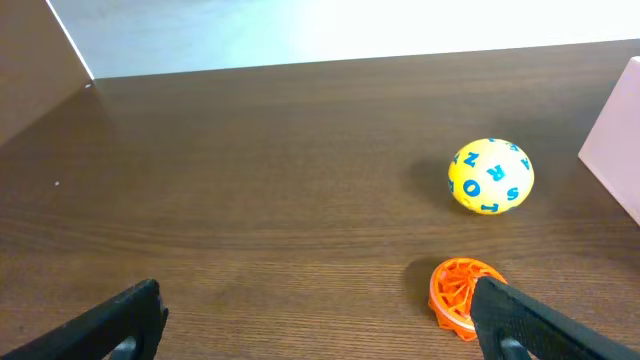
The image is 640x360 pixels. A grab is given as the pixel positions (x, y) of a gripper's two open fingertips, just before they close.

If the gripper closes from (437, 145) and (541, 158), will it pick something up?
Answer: No

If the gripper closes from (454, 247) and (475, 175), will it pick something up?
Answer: No

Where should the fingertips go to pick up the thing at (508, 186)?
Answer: [[433, 171], [547, 187]]

